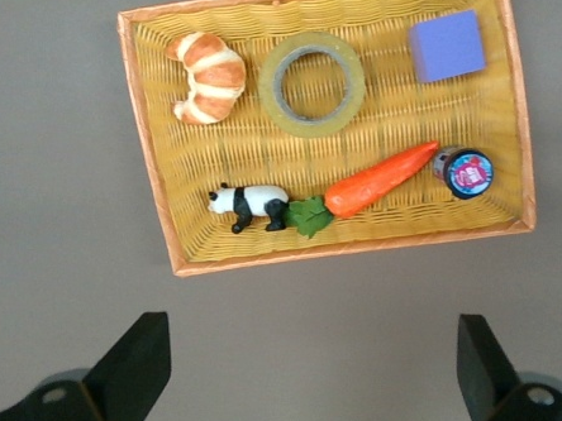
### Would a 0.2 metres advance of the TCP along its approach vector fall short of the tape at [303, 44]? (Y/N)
Y.

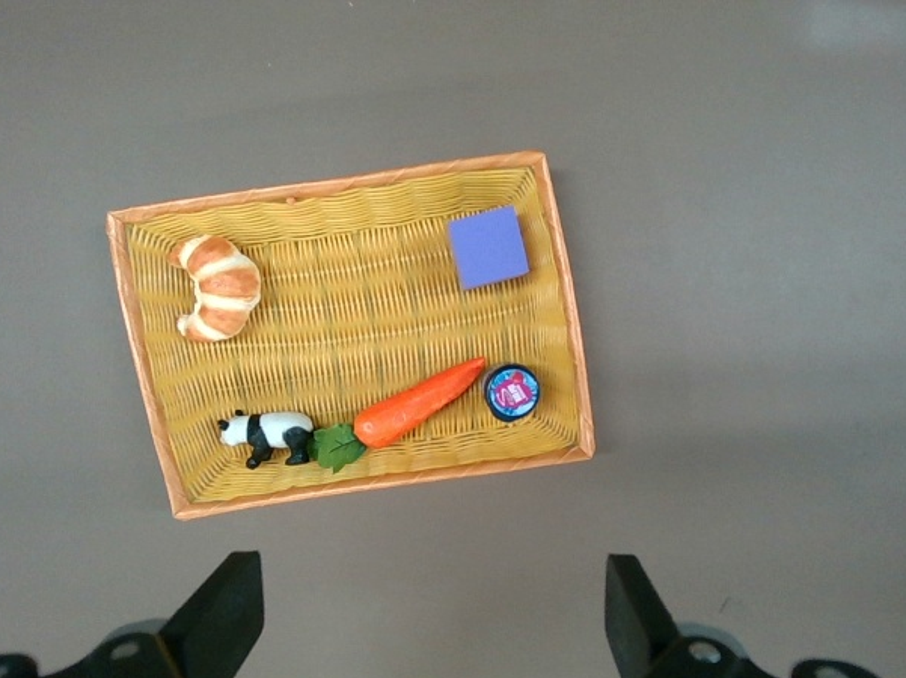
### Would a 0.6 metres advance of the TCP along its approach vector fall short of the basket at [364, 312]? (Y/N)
N.

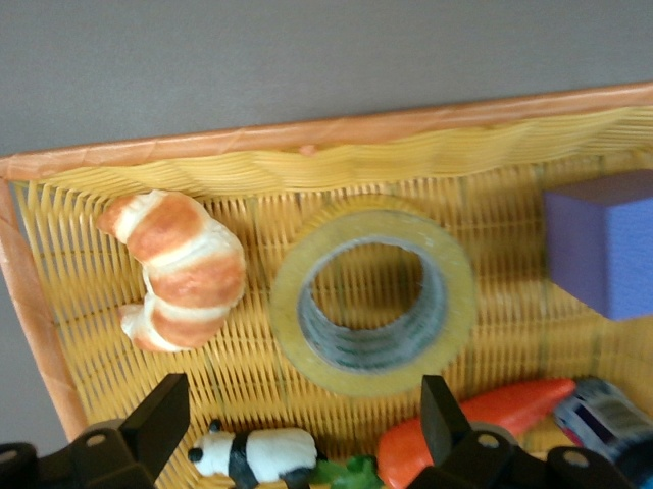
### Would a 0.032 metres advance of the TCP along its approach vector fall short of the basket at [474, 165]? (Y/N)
Y.

